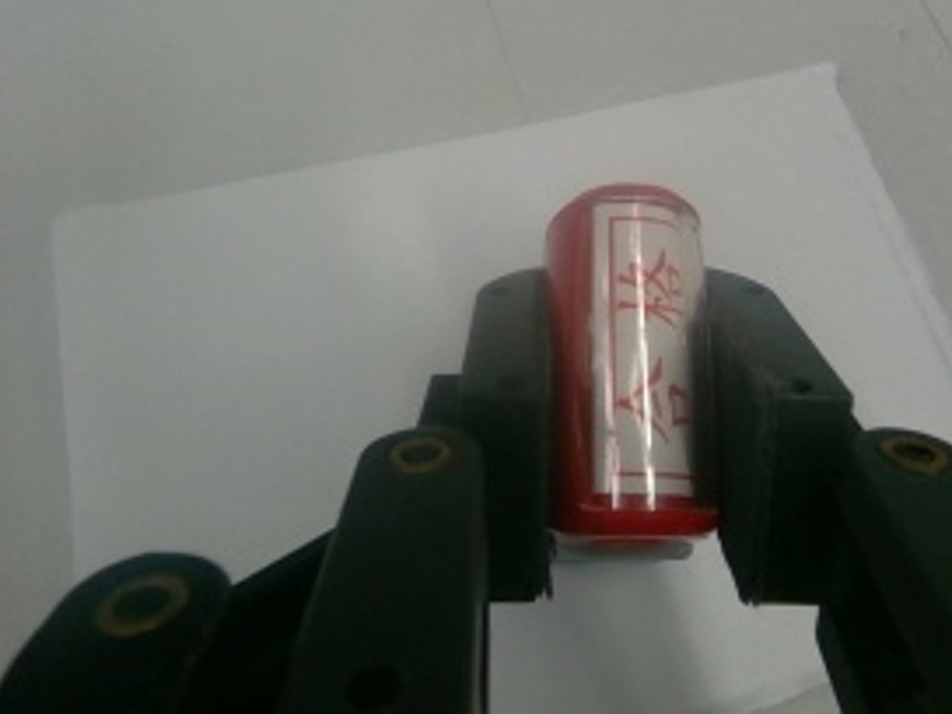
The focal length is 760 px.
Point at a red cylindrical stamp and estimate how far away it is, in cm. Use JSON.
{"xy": [621, 232], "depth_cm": 9.4}
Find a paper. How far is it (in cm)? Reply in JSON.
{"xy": [267, 295], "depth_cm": 13.6}
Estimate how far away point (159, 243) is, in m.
0.139
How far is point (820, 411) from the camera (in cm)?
7.2
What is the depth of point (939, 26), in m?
0.164
